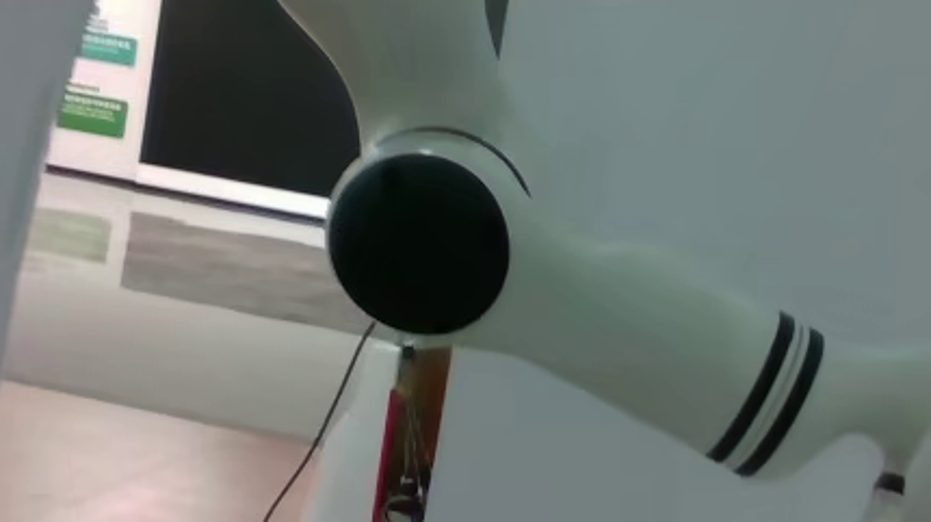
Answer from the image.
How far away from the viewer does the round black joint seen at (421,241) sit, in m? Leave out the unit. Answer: 0.38
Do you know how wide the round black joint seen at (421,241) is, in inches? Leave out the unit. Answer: 2
